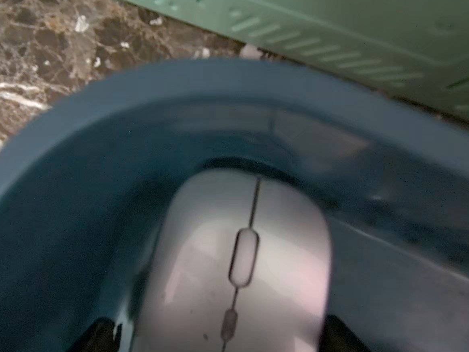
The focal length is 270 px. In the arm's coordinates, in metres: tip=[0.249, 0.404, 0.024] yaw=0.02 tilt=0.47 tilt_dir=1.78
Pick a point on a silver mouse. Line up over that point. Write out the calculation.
Silver mouse: at (231, 272)
Going straight down, the gripper lands at: (214, 334)
Offset right in the image ≈ 0.007 m
Offset up in the image ≈ 0.026 m
Image right, in the arm's axes = (cos(yaw), sin(yaw)) = (cos(0.02), sin(0.02)) = (1.000, 0.020)
Image up, in the arm's axes = (-sin(yaw), cos(yaw)) = (-0.020, 1.000)
Move = offset right * image right + offset up * image up = 0.007 * (1.000, 0.020) + 0.026 * (-0.020, 1.000) = (0.006, 0.026) m
Goal = tip + move = (0.249, 0.404) + (0.006, 0.026) = (0.255, 0.430) m
Distance to move = sqrt(0.006^2 + 0.026^2) = 0.027 m
Lined up before moving (within 0.02 m)? 0.027 >= 0.02, so no
